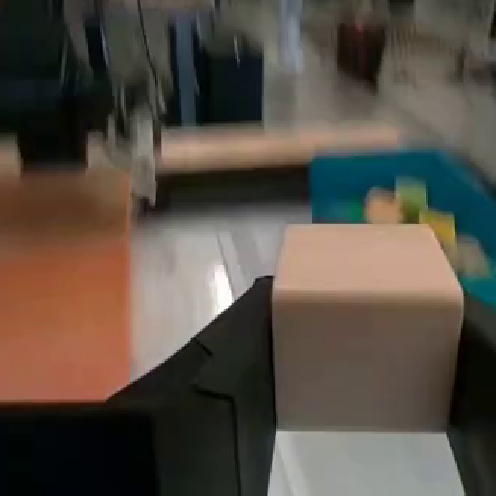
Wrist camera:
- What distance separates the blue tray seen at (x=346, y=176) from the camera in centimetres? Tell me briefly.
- About 44.9 cm.
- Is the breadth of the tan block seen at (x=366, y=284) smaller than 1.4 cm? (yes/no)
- no
